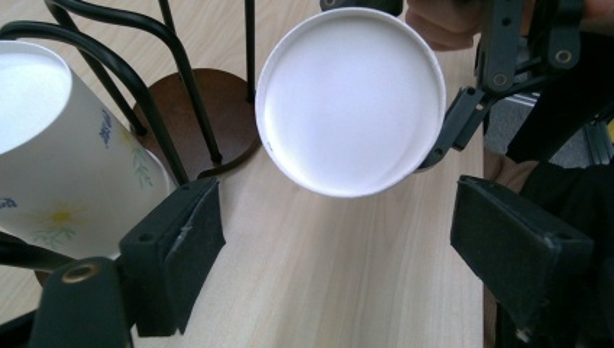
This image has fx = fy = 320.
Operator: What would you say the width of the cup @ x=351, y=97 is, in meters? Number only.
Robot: 0.053
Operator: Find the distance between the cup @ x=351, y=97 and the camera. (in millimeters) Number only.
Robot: 90
